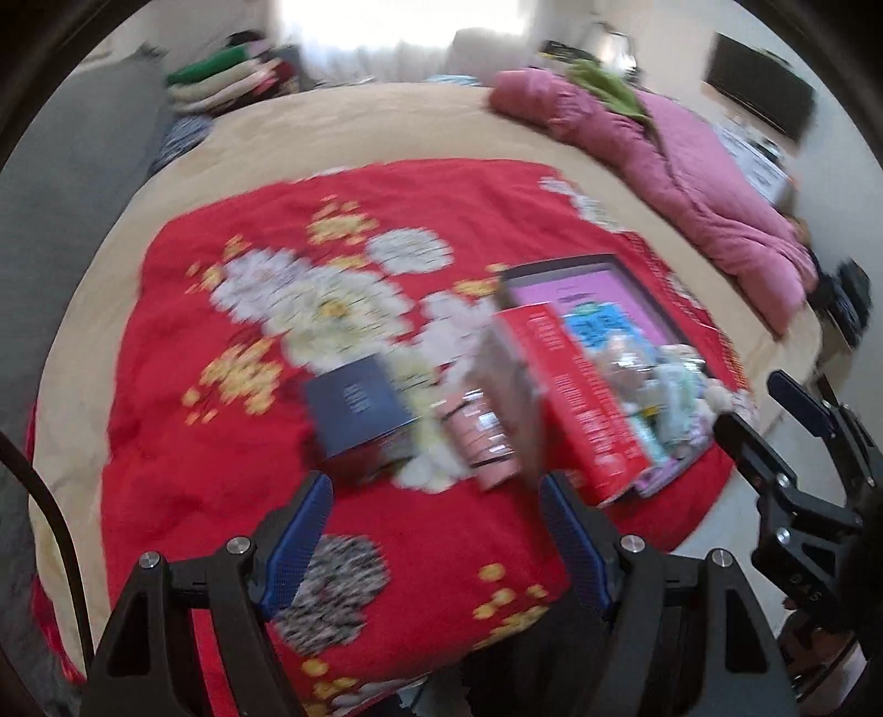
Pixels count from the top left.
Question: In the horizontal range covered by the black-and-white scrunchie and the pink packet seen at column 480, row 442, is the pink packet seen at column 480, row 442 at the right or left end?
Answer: right

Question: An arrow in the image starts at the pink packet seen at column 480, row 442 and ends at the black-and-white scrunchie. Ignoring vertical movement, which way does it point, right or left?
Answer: left

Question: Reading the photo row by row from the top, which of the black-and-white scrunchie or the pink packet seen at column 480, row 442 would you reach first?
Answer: the pink packet

